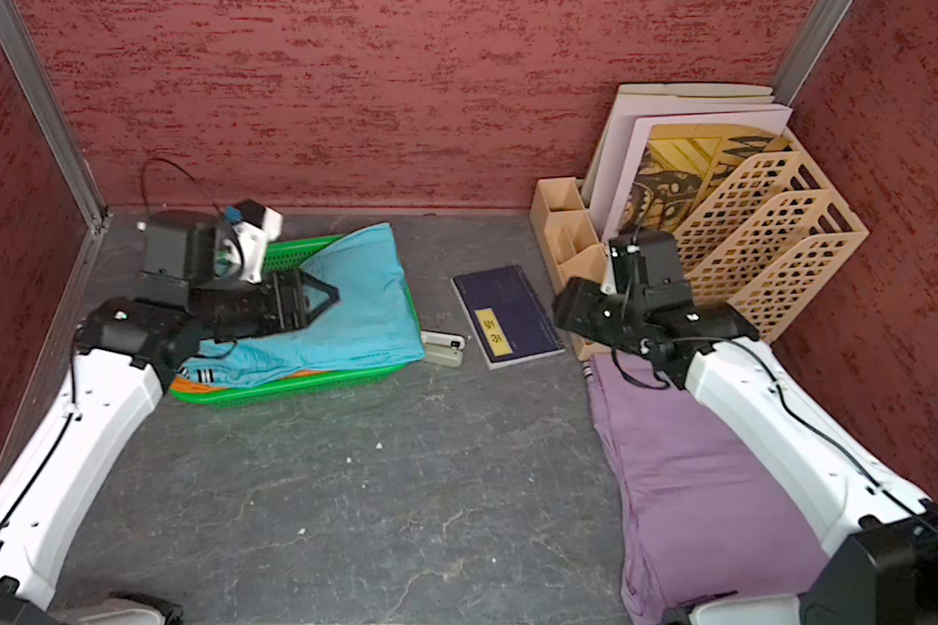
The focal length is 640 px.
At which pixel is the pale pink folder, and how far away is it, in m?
(640, 109), 0.994 m
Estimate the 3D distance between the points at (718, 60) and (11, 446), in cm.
125.2
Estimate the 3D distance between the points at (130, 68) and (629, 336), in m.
0.846
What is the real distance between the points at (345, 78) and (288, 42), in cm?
10.6
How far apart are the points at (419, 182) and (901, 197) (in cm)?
71.4
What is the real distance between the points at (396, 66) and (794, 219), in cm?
63.1
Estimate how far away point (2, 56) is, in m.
0.973
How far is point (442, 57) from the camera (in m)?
1.009
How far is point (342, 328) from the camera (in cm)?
90.3
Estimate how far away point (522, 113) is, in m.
1.095
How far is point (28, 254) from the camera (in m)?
1.042
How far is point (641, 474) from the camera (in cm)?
89.7
